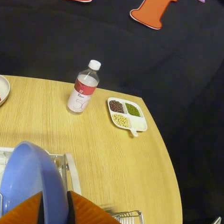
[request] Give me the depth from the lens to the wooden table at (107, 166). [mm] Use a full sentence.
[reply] The wooden table at (107, 166) has a depth from the camera of 384mm.
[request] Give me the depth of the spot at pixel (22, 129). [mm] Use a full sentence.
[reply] The spot at pixel (22, 129) has a depth from the camera of 341mm.
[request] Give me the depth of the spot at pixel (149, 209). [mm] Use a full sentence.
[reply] The spot at pixel (149, 209) has a depth from the camera of 353mm.
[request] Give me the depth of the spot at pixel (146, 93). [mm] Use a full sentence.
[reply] The spot at pixel (146, 93) has a depth from the camera of 764mm.
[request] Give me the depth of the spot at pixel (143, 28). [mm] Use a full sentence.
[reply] The spot at pixel (143, 28) has a depth from the camera of 498mm.
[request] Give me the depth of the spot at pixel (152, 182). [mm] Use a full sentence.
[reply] The spot at pixel (152, 182) has a depth from the camera of 419mm.
